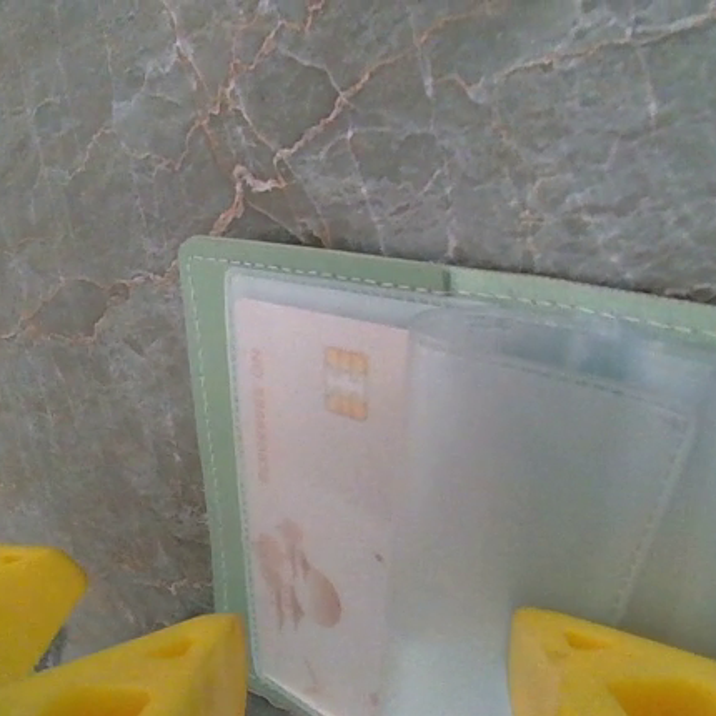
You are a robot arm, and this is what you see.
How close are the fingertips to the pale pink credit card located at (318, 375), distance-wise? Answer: Around 4.2 cm.
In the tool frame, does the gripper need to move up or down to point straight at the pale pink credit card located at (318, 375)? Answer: Up.
